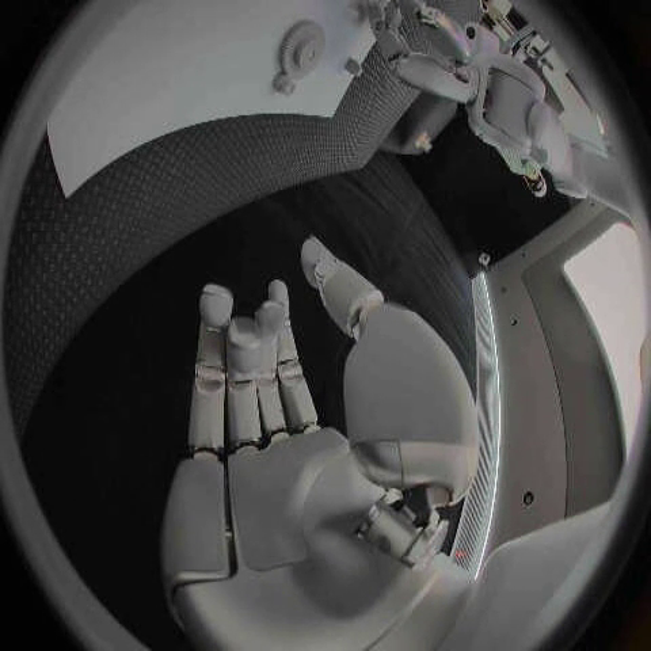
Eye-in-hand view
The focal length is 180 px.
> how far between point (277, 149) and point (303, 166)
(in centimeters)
11.6 cm.
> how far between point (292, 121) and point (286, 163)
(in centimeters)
8.4 cm.
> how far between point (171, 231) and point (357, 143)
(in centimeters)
51.5 cm.
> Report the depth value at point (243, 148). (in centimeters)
19.2 cm.
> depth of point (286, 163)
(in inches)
11.7 in.
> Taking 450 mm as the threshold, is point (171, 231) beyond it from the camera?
No.
